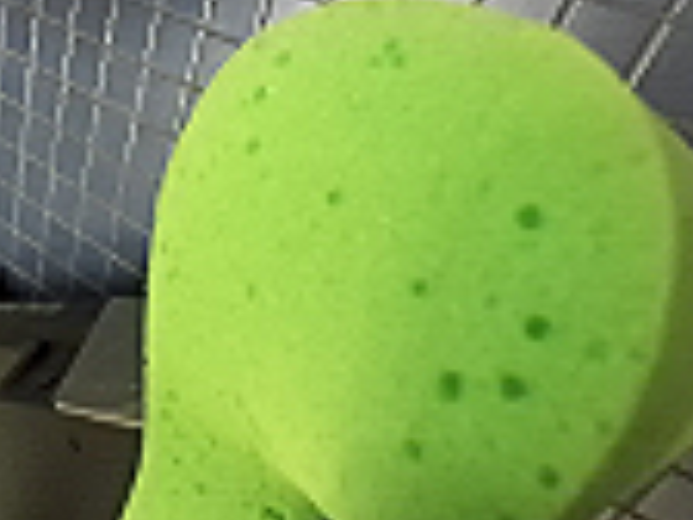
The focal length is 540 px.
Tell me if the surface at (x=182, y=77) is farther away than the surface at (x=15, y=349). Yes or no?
Yes.
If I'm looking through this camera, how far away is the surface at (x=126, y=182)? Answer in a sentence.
The photo places the surface at (x=126, y=182) at a depth of 53.0 cm.
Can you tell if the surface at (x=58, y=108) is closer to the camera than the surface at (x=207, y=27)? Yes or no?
No.
